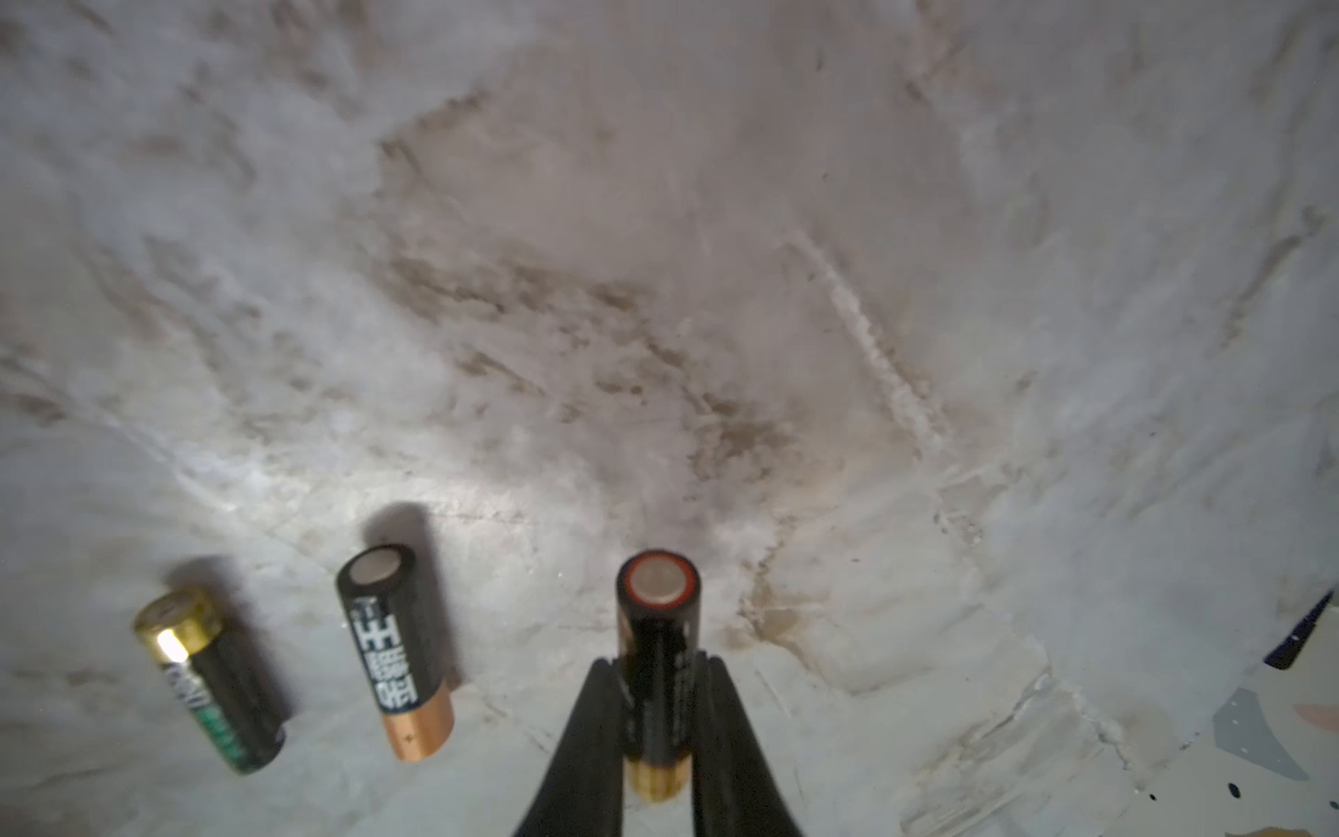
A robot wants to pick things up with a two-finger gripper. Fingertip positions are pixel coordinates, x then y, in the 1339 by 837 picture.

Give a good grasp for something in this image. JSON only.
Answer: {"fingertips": [[145, 691], [308, 655]]}

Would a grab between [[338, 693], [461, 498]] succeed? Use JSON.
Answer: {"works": false, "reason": "slips"}

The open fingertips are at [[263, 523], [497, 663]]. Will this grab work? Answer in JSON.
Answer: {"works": false, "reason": "slips"}

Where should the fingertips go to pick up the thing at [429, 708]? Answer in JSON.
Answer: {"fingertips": [[322, 654], [489, 624]]}

